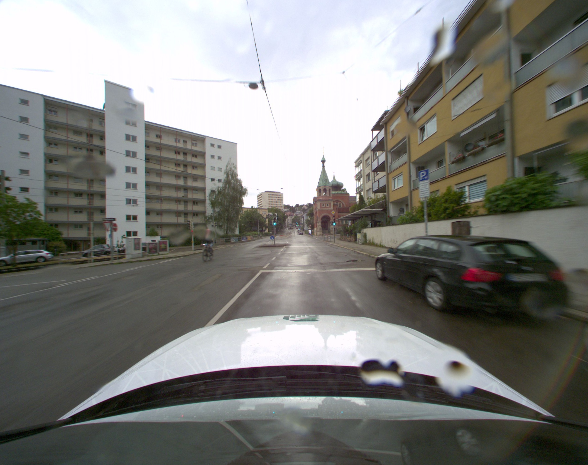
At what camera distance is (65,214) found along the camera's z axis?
126 feet

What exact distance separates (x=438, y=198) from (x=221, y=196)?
1700 inches

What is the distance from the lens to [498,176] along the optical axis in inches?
448

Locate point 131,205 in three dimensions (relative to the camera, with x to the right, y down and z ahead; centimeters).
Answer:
(-2874, -442, 3795)

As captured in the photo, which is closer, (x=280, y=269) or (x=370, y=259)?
(x=280, y=269)

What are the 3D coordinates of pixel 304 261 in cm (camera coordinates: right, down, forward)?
(31, 148, 1094)

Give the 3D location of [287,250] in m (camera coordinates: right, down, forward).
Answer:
(-0.83, 1.54, 18.14)

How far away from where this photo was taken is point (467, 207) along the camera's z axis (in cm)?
1120

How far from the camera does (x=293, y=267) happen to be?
9.32m

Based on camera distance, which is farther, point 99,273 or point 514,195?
point 99,273

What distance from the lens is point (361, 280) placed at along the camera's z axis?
6.52m

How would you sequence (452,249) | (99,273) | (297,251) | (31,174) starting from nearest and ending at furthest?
(452,249) < (99,273) < (297,251) < (31,174)

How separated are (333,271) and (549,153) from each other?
1186cm

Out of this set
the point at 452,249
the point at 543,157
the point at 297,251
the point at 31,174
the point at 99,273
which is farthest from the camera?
the point at 31,174

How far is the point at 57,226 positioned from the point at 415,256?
2256 inches

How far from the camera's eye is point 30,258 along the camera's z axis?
24.1 meters

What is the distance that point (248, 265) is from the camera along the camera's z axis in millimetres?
10041

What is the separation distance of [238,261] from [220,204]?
121 feet

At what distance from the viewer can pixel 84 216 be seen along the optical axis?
3983 centimetres

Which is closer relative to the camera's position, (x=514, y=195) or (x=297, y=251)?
(x=514, y=195)

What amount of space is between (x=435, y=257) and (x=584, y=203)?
5013 mm

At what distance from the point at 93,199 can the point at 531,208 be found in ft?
186

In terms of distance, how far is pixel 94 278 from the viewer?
7938 mm
